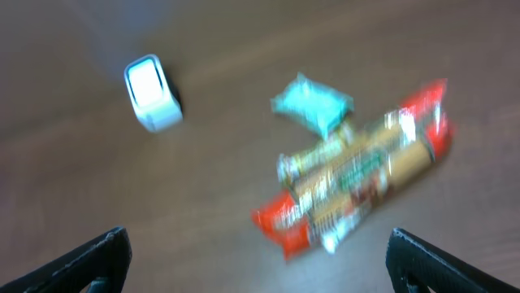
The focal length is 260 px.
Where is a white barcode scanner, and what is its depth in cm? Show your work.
Pixel: (152, 93)
Opposite edges: (134, 60), (168, 127)
Size in pixels = √((168 - 134)² + (127 - 60)²) = 75 px
Actual size ≈ 16.6 cm
Depth = focal length · actual size / size in pixels = 260 · 16.6 / 75 = 57.5 cm
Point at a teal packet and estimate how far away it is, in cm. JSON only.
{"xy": [313, 103], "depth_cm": 48.0}
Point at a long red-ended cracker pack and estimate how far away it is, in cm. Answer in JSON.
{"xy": [357, 183], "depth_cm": 34.1}
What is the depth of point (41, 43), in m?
0.581
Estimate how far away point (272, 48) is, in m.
0.619
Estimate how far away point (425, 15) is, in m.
0.530
